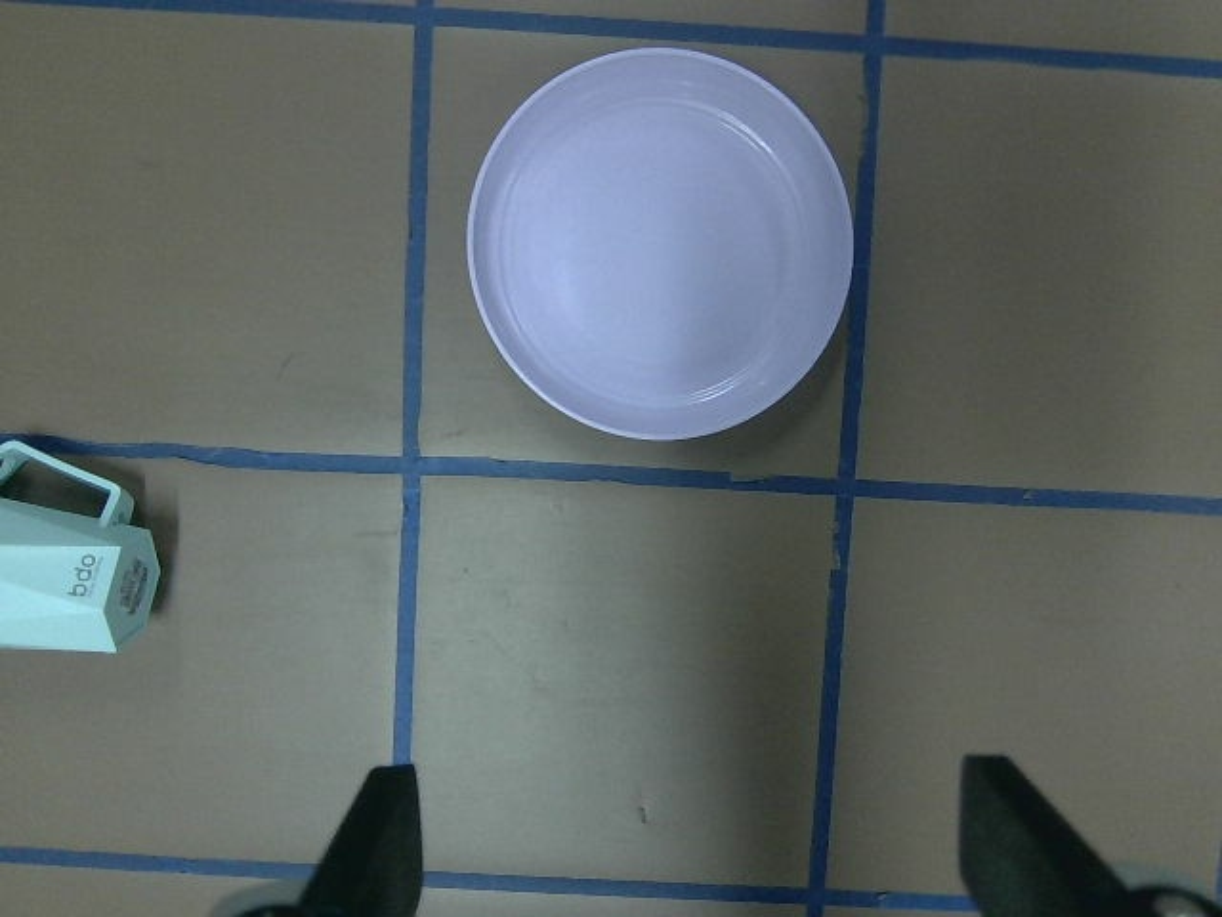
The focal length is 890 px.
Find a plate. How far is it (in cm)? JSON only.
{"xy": [659, 241], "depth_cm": 48.0}
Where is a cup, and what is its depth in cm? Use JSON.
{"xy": [73, 598], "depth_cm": 43.2}
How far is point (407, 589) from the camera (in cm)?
50.1
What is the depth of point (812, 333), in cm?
47.1
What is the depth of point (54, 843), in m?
0.511
